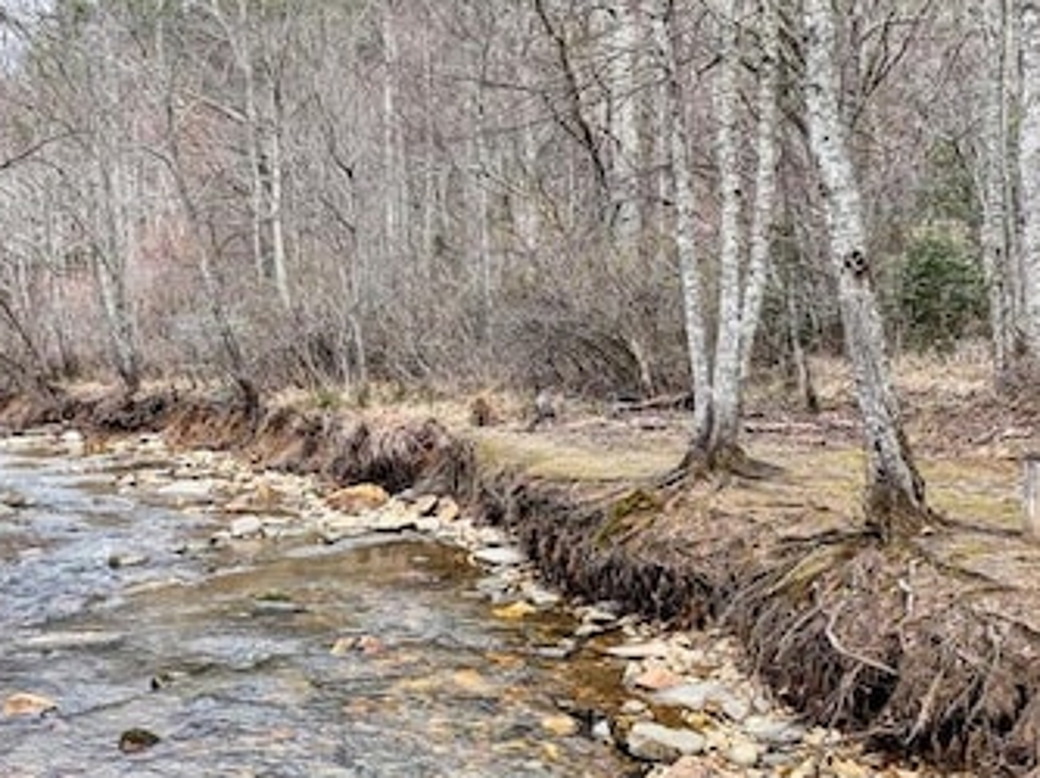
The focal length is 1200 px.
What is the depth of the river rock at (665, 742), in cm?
538.3
